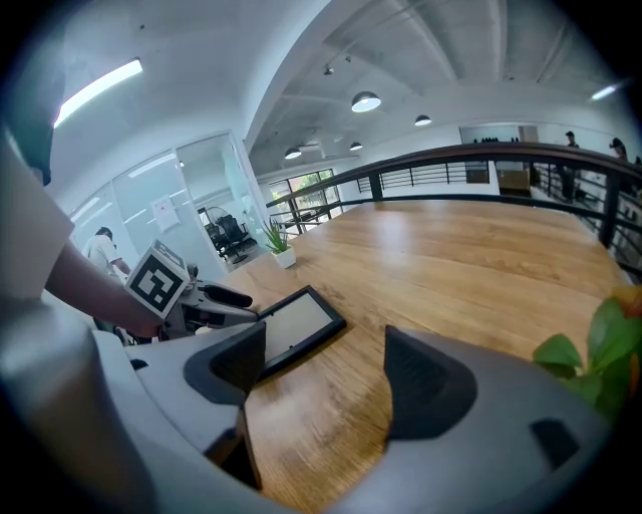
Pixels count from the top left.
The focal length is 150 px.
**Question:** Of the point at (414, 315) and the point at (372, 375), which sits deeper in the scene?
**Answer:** point at (414, 315)

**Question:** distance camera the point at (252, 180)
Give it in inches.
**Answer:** 86.7

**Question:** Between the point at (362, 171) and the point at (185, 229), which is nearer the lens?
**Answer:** point at (362, 171)

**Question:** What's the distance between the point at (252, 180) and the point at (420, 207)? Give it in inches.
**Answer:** 98.0

